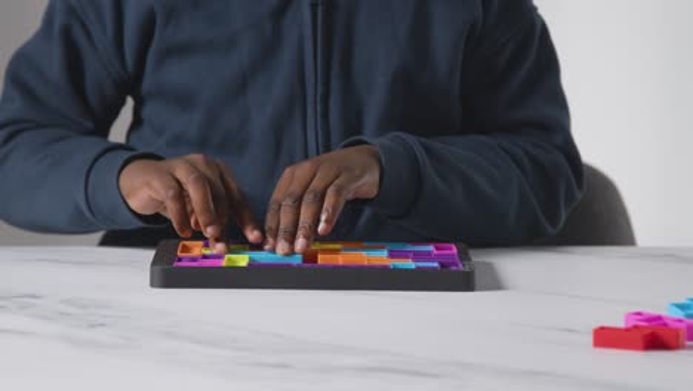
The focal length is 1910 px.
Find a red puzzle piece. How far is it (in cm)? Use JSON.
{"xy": [638, 338], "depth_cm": 133.1}
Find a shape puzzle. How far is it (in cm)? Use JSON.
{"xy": [316, 267], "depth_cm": 154.0}
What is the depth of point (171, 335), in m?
1.36
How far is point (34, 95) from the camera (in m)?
1.98
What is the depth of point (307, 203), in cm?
164.2
